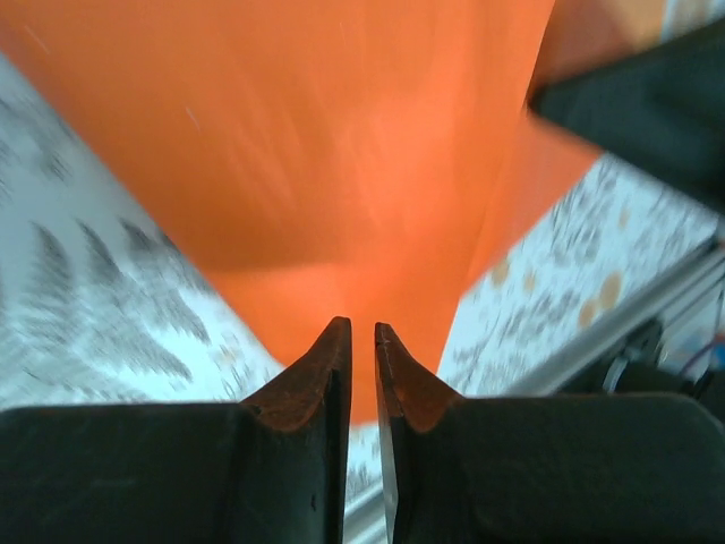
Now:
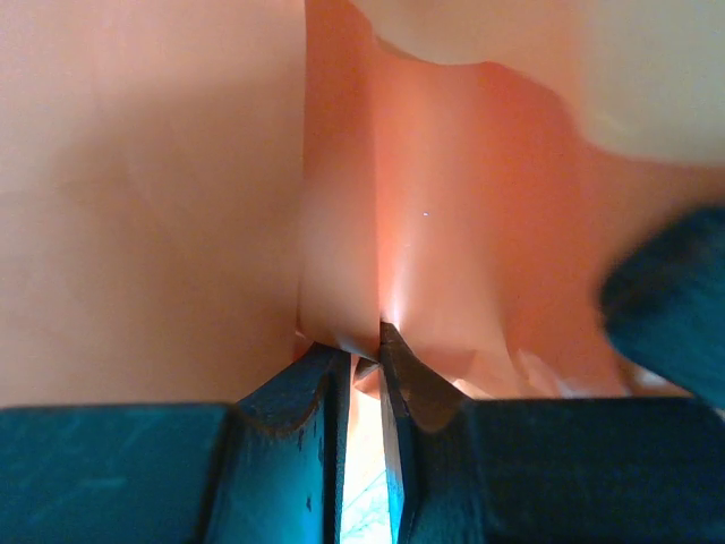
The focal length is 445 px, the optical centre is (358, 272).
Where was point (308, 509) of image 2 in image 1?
on the gripper
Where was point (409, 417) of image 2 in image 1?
on the gripper
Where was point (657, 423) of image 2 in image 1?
on the gripper
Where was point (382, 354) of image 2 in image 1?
on the gripper
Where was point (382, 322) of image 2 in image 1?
moved
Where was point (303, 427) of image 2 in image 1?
on the gripper
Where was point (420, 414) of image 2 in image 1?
on the gripper
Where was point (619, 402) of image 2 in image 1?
on the gripper
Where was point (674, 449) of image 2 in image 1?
on the gripper
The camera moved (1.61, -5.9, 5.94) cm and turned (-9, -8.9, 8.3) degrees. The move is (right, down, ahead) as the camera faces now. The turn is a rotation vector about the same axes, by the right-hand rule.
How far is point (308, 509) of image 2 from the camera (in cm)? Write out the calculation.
Same point in image 1: it moves with the camera, so can't triangulate
Depth by eye ≈ 6.4 cm
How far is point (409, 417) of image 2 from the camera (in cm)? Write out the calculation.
Same point in image 1: it moves with the camera, so can't triangulate
Depth by eye ≈ 6.9 cm
